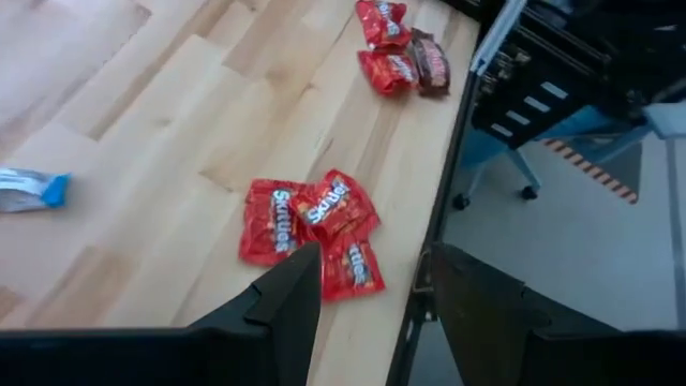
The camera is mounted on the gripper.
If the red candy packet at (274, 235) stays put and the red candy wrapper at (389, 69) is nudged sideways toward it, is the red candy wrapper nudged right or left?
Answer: left
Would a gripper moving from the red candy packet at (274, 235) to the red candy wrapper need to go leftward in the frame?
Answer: no
